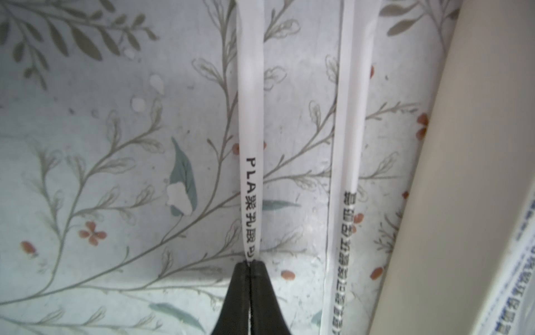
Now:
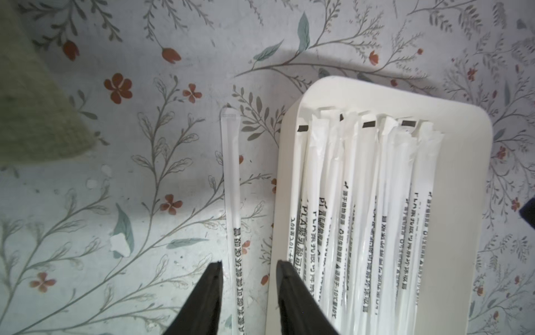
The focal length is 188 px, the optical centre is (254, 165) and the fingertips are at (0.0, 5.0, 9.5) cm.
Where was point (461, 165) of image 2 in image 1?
out of view
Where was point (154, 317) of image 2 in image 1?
[221, 296]
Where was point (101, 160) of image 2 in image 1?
[149, 67]
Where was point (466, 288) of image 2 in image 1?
out of view
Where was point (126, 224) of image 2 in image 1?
[186, 169]
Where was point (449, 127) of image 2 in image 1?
out of view
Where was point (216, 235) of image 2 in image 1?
[312, 199]
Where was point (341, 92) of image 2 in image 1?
out of view
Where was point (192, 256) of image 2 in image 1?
[274, 226]
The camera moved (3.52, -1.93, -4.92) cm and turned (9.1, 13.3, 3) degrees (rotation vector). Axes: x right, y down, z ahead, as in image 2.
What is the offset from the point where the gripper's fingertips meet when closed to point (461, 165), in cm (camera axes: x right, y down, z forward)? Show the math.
Same point in image 1: out of view, so can't triangulate
Depth ≈ 17.4 cm
Right of the camera ≈ 19.4 cm
Down from the camera ≈ 0.0 cm
From the fingertips = (right, down, depth) - fingertips = (19.4, 0.0, 17.4) - (0.0, 5.0, 9.5) = (19.4, -5.0, 7.9) cm
Would the fingertips close on that exact spot? no
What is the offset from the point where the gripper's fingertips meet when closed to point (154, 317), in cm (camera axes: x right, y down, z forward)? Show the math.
Same point in image 1: (221, 296)
Lens distortion: small
Without the rotation = (221, 296) rotated by (-9.1, -13.3, -3) degrees = (174, 362)
Disparity in y = 362 - 317 = 45 px
Pixels from centre = 362 - 165 = 197 px
Depth = (focal length × move down - pixels from centre × move ahead) / disparity = (188 × (-1.93) - 197 × (-4.92)) / 45 = (-362.84 - (-969.24)) / 45 = 606.4 / 45 = 13.5 cm
Right of the camera ≈ -7.2 cm
Down from the camera ≈ 10.3 cm
From the fingertips = (right, down, depth) - fingertips = (-7.2, 10.3, 13.5) - (0.0, 5.0, 9.5) = (-7.2, 5.3, 4.0) cm
Would the fingertips close on that exact spot? no
